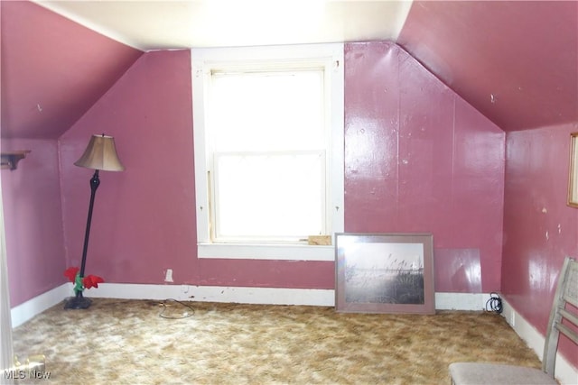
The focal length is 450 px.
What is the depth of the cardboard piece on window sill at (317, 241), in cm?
362.3
